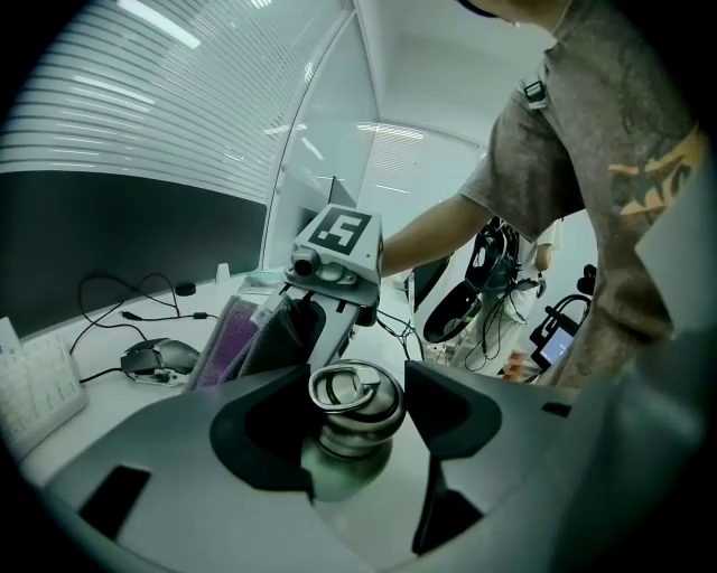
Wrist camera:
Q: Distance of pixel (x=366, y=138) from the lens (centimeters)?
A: 142.5 cm
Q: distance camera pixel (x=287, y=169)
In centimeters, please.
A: 59.5 cm
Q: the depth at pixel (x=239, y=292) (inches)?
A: 16.3 in
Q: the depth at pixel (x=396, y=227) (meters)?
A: 1.785 m
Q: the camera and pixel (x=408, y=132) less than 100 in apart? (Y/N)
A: Y
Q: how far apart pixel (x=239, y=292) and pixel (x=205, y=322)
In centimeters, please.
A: 16.6 cm
